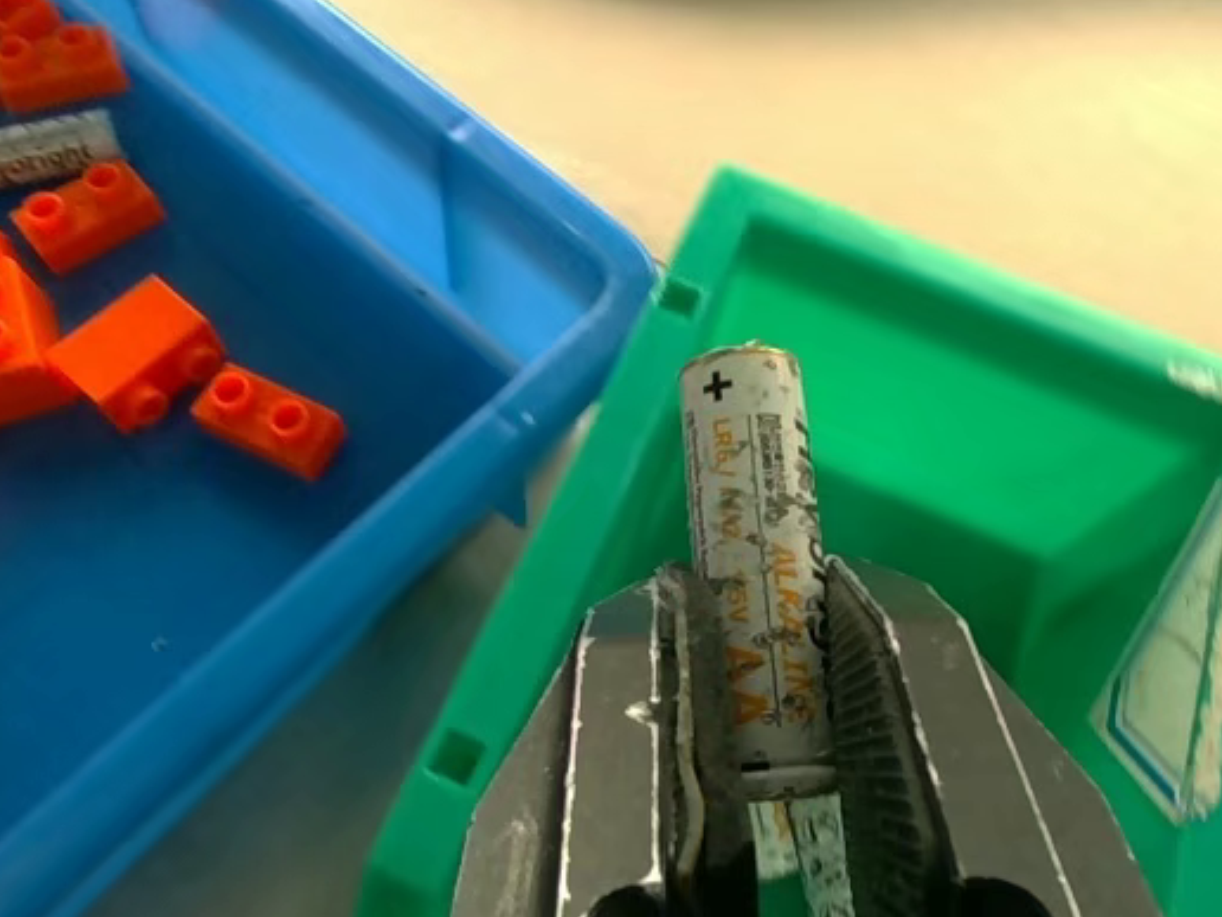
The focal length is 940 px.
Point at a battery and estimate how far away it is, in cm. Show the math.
Location: (15, 162)
Endpoints: (8, 124), (20, 186)
Span in pixels = sqrt((20 - 8)**2 + (186 - 124)**2) = 63 px
Real span ~ 1.5 cm
Depth = focal length * real span / span in pixels = 940 * 1.5 / 63 = 22.4 cm
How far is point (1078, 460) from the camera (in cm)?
17.7
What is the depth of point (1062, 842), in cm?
5.9
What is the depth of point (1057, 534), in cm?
19.7
